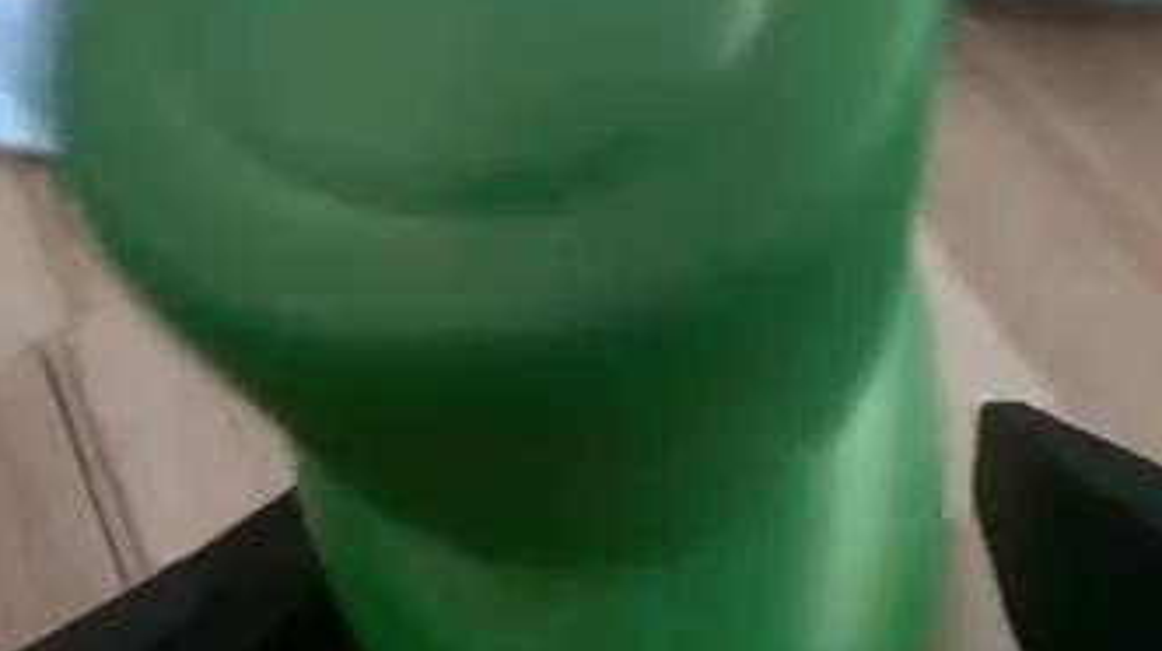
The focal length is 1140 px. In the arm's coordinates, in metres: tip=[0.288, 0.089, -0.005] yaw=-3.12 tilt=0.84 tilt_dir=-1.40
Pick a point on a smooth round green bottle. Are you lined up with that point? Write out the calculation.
Smooth round green bottle: pixel (491, 82)
Spot straight below the gripper: (735, 445)
Error right in the image ≈ -0.005 m
Error up in the image ≈ -0.004 m
Image right, in the arm's axes = (cos(yaw), sin(yaw)) = (cos(-3.12), sin(-3.12)) = (-1.000, -0.022)
Image up, in the arm's axes = (-sin(yaw), cos(yaw)) = (0.022, -1.000)
Move = error right × image right + error up × image up = -0.005 × (-1.000, -0.022) + (-0.004) × (0.022, -1.000) = (0.005, 0.004) m
Target = tip + move = (0.288, 0.089) + (0.005, 0.004) = (0.293, 0.093) m
Length of the move = √(0.005² + 0.004²) = 0.006 m
Lined up (within 0.02 m)? 0.006 < 0.02, so yes
